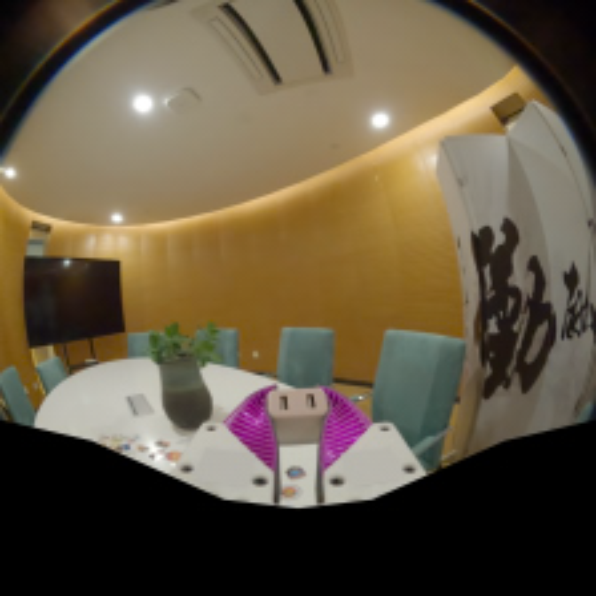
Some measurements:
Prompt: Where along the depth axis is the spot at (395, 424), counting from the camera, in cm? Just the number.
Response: 90.6

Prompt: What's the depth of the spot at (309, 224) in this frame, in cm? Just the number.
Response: 291.0

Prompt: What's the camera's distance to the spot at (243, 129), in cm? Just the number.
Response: 162.0

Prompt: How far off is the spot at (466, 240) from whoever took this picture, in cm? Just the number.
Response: 82.4

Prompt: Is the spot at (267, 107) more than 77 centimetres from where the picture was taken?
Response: Yep.

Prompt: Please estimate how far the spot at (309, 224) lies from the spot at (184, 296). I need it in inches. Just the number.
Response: 89.6

